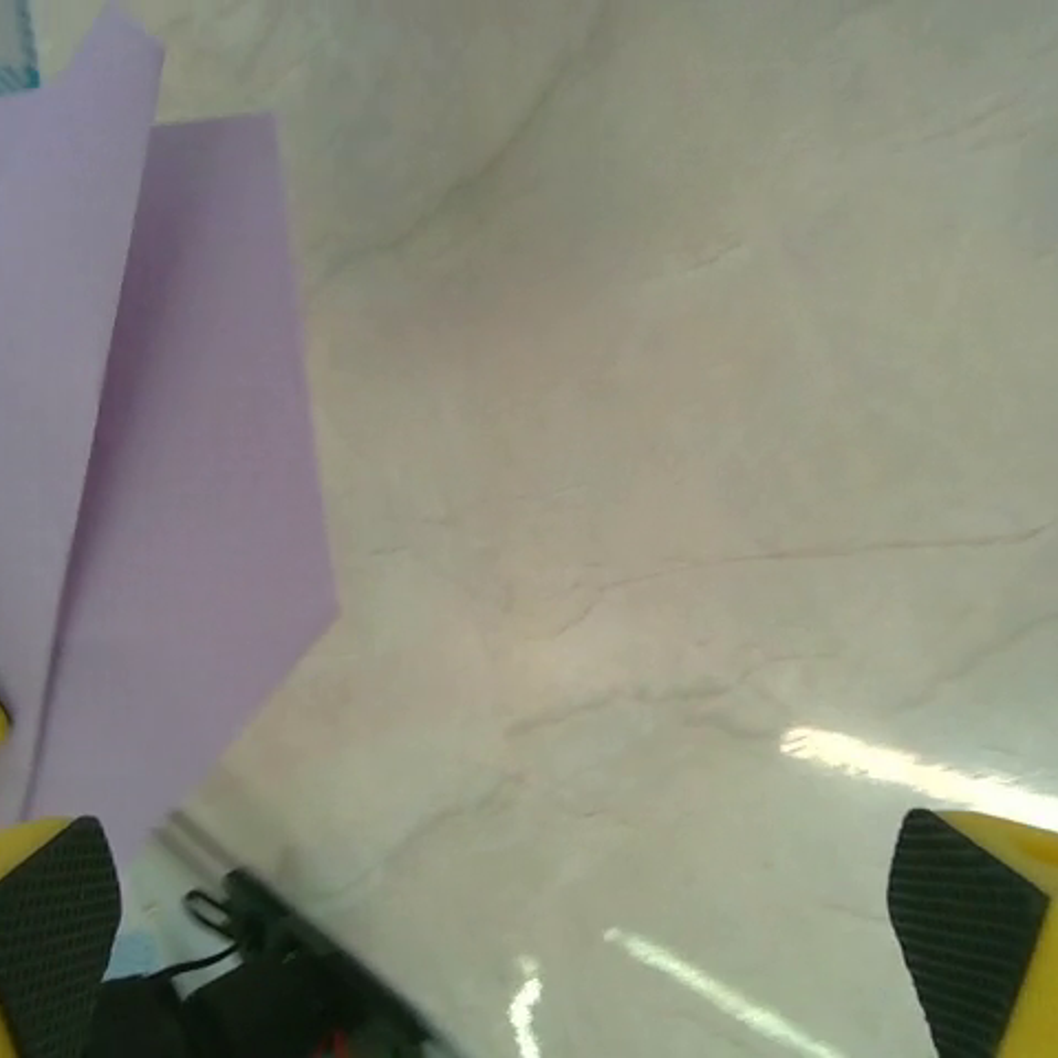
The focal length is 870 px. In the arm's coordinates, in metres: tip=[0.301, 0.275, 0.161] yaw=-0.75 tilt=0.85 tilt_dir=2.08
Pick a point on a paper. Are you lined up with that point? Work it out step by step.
Paper: at (54, 490)
Spot straight below the gripper: (996, 579)
Error right in the image ≈ -0.120 m
Error up in the image ≈ 0.026 m
Image right, in the arm's axes = (cos(yaw), sin(yaw)) = (cos(-0.75), sin(-0.75)) = (0.732, -0.682)
Image up, in the arm's axes = (-sin(yaw), cos(yaw)) = (0.682, 0.732)
Move = error right × image right + error up × image up = -0.120 × (0.732, -0.682) + 0.026 × (0.682, 0.732) = (-0.070, 0.101) m
New position = tip + move = (0.301, 0.275) + (-0.070, 0.101) = (0.231, 0.376) m
Length of the move = √((-0.070)² + 0.101²) = 0.123 m
Lined up (within 0.02 m)? 0.123 ≥ 0.02, so no
